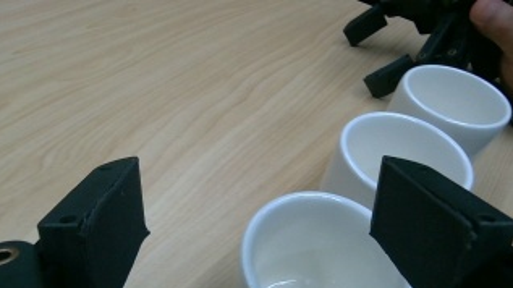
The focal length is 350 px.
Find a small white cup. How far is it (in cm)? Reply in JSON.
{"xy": [444, 96], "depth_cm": 22.4}
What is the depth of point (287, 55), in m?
0.349
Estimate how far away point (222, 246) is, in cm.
20.6
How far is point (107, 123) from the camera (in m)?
0.264
